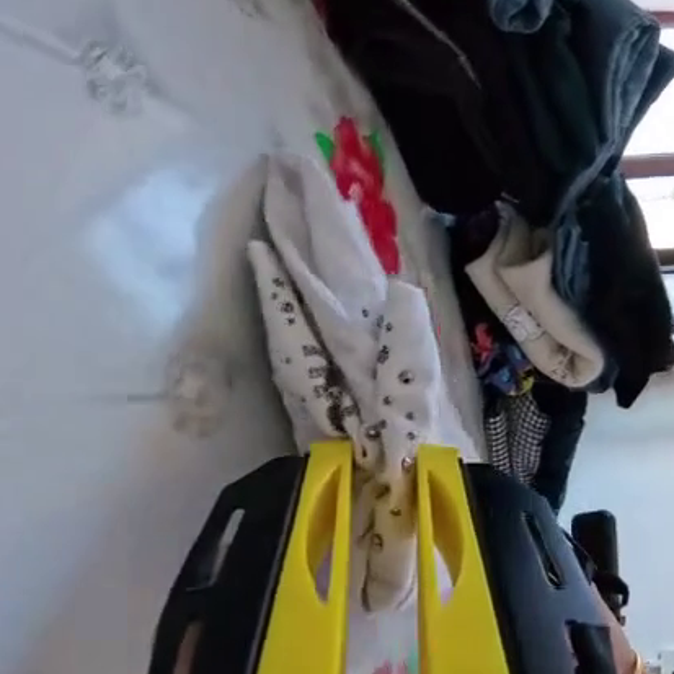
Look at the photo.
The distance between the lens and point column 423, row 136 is fifty-two centimetres.
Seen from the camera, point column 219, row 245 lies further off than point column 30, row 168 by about eight centimetres.
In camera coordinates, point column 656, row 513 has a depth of one hundred seventy-three centimetres.
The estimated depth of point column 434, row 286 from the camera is sixty-one centimetres.
